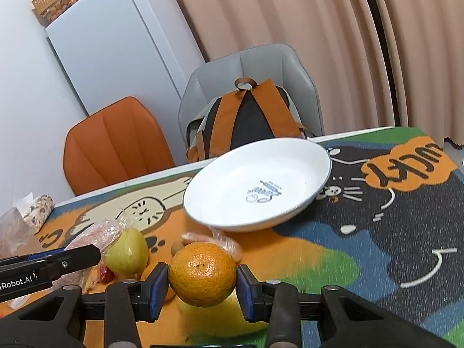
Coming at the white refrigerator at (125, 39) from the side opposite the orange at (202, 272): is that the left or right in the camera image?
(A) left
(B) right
A
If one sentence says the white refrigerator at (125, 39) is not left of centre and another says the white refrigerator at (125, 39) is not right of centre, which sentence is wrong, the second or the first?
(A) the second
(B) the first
B
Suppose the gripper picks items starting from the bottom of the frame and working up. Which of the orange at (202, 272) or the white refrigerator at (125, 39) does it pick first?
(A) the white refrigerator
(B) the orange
B
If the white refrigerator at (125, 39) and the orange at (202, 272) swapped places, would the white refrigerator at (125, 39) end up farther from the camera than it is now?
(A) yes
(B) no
B
